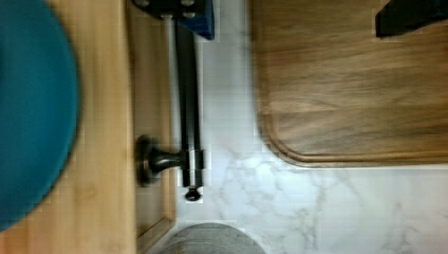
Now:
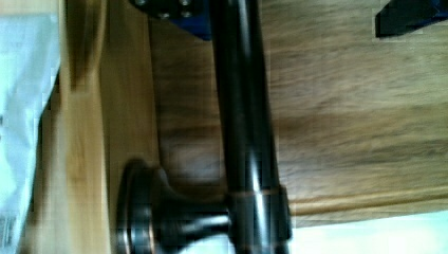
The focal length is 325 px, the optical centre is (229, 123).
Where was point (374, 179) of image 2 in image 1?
[424, 143]
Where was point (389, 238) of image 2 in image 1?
[430, 177]
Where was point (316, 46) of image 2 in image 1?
[394, 66]
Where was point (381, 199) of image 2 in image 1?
[427, 154]
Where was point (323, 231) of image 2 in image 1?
[391, 171]
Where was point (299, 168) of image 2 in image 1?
[380, 135]
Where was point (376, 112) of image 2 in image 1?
[428, 106]
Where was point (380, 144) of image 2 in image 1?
[429, 124]
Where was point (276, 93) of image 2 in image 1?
[368, 93]
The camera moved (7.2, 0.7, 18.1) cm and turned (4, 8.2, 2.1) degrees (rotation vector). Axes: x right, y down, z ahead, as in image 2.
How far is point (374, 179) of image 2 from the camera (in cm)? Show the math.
In image 1: (424, 143)
Lens distortion: small
Without the rotation = (424, 143) rotated by (-4, -8.2, -2.1) degrees = (367, 158)
Disparity in y = 158 - 179 = -21 px
Pixels from centre = 158 - 123 = 35 px
Depth = (focal length * move down - pixels from centre * move ahead) / disparity = (325 * 0.7 - 35 * 18.1) / (-21) = (227.5 - 633.5) / (-21) = -406 / (-21) = 19.3 cm
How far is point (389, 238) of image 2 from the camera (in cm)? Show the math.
In image 1: (430, 177)
Lens distortion: small
Without the rotation = (430, 177) rotated by (-4, -8.2, -2.1) degrees = (375, 190)
Disparity in y = 190 - 238 = -48 px
Pixels from centre = 190 - 123 = 67 px
Depth = (focal length * move down - pixels from centre * move ahead) / disparity = (325 * 0.7 - 67 * 18.1) / (-48) = (227.5 - 1212.7) / (-48) = -985.2 / (-48) = 20.5 cm
